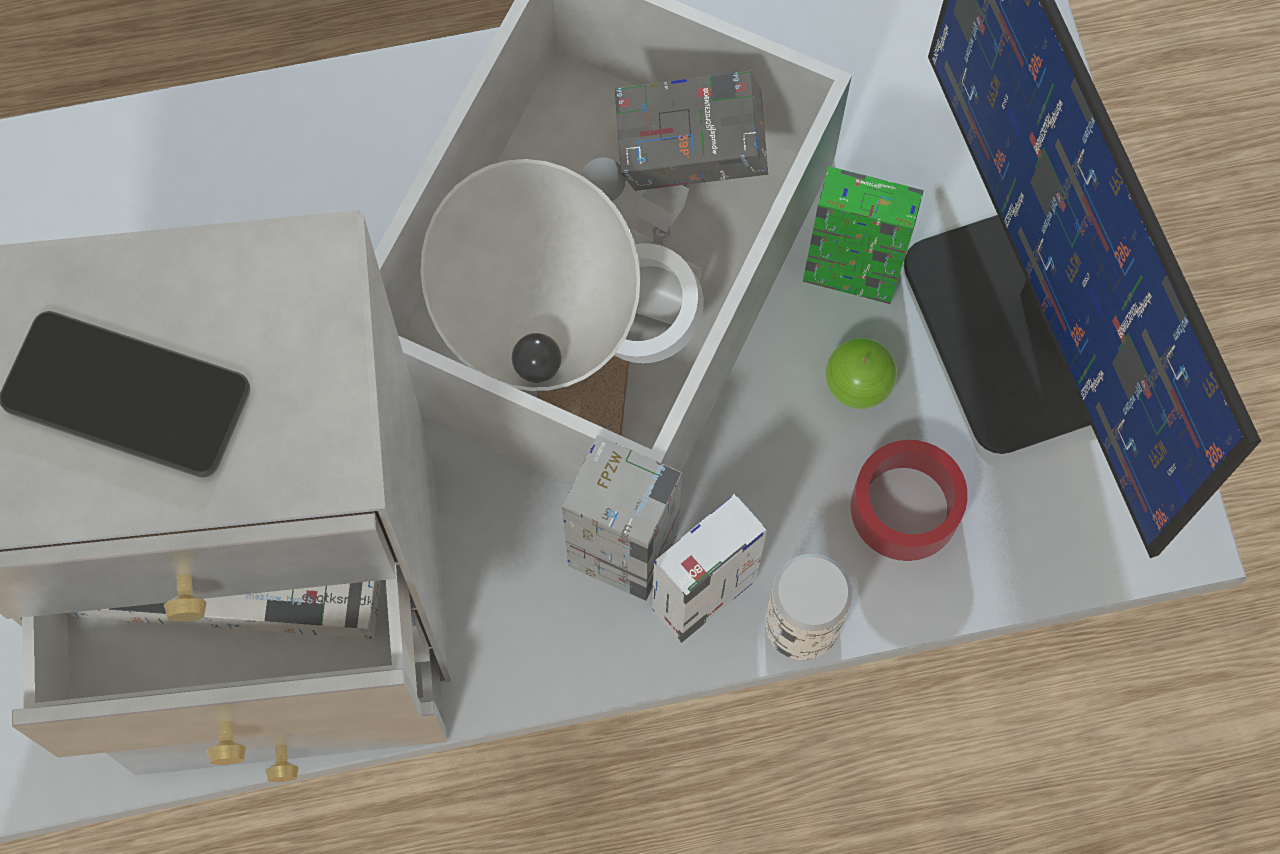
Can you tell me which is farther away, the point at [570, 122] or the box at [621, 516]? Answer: the point at [570, 122]
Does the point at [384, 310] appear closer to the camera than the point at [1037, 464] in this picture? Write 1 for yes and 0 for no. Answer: 1
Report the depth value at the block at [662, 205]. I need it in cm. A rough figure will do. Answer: 191 centimetres
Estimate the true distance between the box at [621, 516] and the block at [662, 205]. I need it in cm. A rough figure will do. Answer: 33 centimetres
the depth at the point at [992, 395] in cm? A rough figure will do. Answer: 195 centimetres
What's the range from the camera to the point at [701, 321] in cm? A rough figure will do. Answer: 198 centimetres
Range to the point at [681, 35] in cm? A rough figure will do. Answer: 192 centimetres
